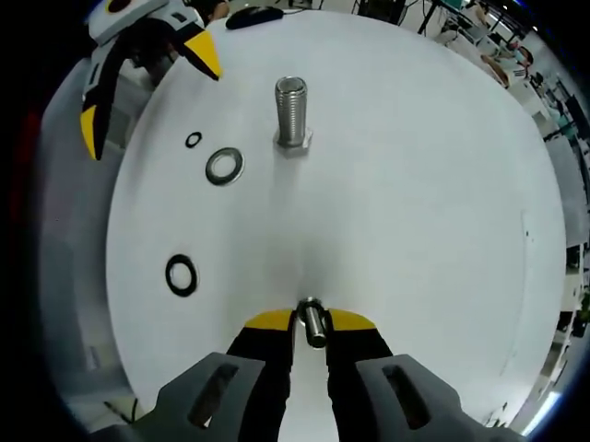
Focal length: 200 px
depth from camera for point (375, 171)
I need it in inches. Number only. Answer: 6.0
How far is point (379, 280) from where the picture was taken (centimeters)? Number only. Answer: 13.9
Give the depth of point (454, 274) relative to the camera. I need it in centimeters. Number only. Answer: 13.9
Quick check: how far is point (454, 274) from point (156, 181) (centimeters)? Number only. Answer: 30.0
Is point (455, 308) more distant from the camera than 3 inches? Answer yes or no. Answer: yes
